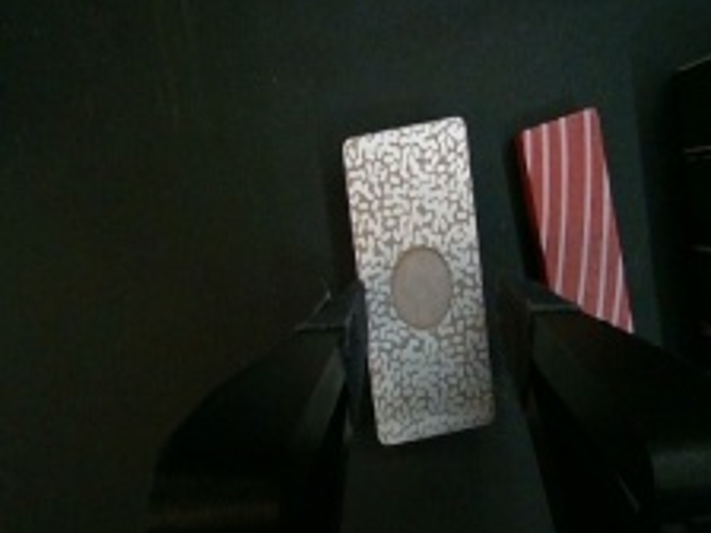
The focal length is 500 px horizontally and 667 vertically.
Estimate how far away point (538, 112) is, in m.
0.17
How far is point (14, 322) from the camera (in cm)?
16.6
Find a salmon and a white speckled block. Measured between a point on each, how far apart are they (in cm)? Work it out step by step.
Salmon: at (576, 223), depth ≈ 15.9 cm
White speckled block: at (430, 287), depth ≈ 15.0 cm
Gap across the image ≈ 4.9 cm
Depth gap = 15.9 - 15.0 = 0.9 cm
Distance = sqrt(gap across the image^2 + depth gap^2) = sqrt(4.9^2 + 0.9^2) = 5.0 cm
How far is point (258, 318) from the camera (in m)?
0.17
